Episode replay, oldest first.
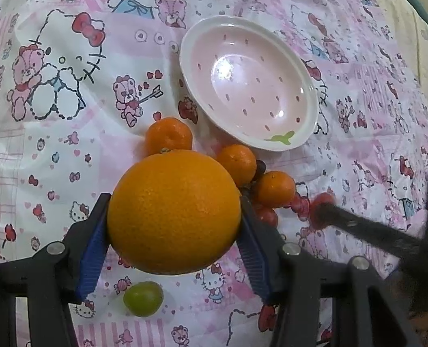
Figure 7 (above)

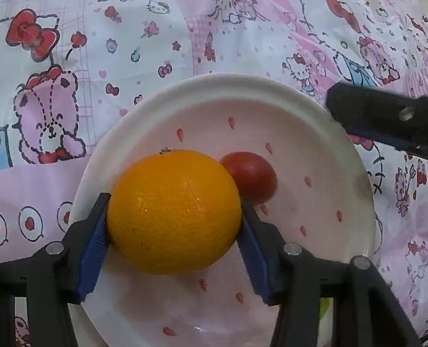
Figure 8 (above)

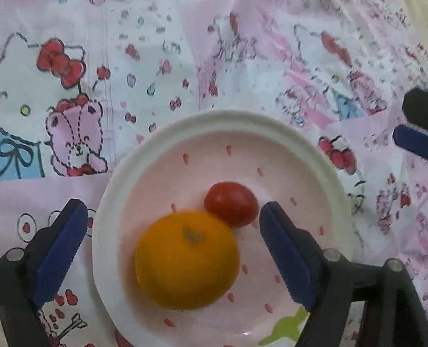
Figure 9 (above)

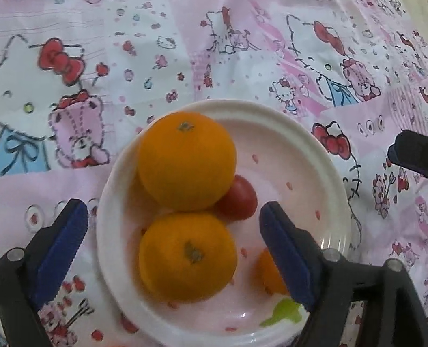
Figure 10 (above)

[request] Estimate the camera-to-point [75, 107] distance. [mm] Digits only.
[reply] 163
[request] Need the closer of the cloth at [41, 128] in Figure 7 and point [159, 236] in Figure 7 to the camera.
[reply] point [159, 236] in Figure 7
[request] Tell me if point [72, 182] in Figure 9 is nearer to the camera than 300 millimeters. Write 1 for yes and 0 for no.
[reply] 1
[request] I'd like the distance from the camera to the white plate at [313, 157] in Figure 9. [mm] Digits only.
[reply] 202
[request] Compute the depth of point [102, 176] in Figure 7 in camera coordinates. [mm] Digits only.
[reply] 193
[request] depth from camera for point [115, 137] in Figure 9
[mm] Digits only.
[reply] 166
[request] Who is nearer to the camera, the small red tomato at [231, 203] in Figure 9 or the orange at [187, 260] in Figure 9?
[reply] orange
